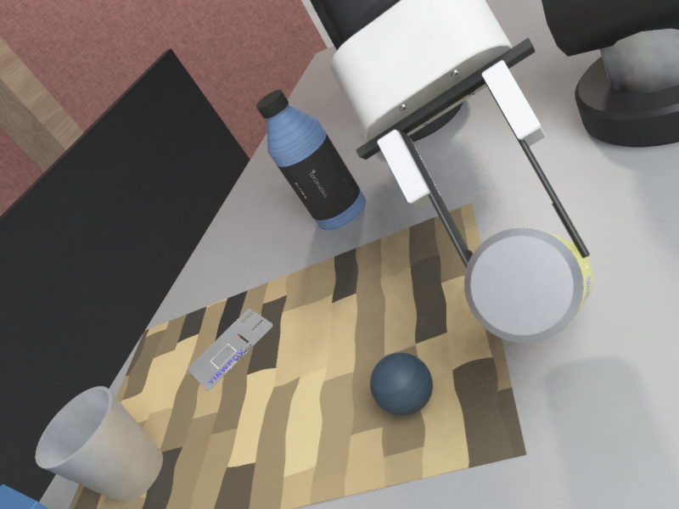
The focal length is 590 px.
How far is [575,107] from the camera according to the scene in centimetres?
58.2

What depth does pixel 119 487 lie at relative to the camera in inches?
18.49

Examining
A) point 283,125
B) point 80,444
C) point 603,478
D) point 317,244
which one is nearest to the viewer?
point 603,478

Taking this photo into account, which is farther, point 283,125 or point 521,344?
point 283,125

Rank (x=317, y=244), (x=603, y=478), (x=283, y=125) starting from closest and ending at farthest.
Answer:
(x=603, y=478)
(x=283, y=125)
(x=317, y=244)

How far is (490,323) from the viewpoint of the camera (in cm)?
27.2

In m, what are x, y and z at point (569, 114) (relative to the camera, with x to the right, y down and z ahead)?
(0.226, -0.137, 0.577)

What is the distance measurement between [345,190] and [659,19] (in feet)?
1.032

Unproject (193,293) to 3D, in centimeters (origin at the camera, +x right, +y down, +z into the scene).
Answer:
(-17.1, 4.6, 69.3)

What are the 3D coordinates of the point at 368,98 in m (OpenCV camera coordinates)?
(0.017, -0.090, 0.341)

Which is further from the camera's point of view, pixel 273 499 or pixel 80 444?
pixel 80 444

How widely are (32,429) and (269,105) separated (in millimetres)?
621

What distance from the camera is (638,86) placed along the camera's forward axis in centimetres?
48.3

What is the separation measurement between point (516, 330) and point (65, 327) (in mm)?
843

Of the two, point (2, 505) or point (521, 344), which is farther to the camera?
point (2, 505)

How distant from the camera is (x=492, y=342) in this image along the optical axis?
41.9cm

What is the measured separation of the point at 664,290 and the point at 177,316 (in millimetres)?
494

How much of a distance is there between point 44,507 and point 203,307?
0.866ft

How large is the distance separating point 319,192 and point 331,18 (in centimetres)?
26.3

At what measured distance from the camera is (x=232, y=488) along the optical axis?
0.441m

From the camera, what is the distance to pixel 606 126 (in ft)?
1.631

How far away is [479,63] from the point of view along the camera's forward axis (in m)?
0.329

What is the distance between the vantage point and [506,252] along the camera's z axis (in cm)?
26.9
